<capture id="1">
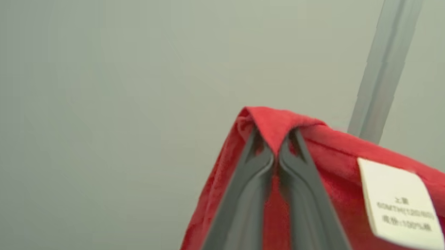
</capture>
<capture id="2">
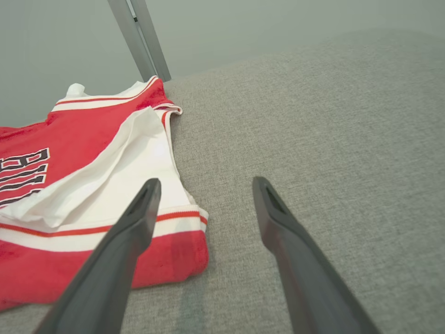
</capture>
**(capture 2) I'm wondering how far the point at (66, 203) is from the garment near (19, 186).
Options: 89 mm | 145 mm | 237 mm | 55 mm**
89 mm

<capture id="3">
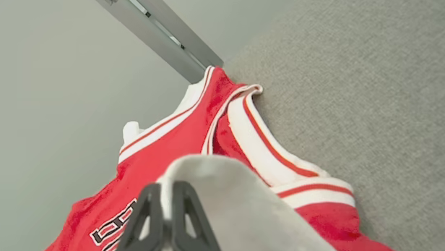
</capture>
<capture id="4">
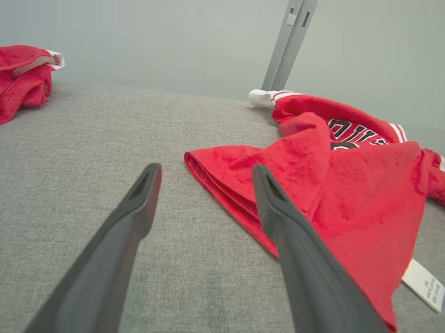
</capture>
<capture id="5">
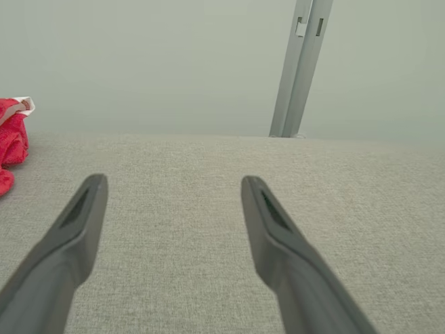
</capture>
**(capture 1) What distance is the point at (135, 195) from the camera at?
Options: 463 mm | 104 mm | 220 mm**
463 mm

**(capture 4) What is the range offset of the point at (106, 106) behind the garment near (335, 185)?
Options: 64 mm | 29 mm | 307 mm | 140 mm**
64 mm

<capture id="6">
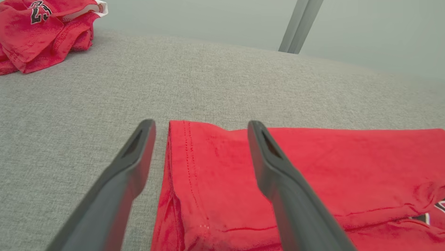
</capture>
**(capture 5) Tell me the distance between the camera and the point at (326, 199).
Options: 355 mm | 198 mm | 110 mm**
355 mm

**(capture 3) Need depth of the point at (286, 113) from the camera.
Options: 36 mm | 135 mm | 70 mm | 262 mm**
262 mm

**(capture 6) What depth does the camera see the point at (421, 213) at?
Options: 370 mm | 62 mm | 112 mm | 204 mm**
204 mm

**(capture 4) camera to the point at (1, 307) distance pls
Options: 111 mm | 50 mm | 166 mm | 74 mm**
111 mm

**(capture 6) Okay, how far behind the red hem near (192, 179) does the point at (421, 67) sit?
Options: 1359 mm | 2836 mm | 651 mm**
651 mm

